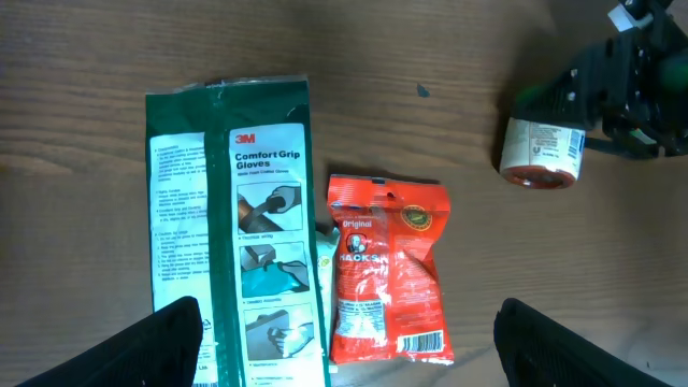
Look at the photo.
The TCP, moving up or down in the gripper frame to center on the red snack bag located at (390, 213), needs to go 75 millimeters down.
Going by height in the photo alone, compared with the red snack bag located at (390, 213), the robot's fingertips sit lower.
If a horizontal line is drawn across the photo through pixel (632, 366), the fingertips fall above it.
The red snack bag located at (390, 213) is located 211 millimeters from the end effector's fingertips.
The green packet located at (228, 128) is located 227 millimeters from the end effector's fingertips.
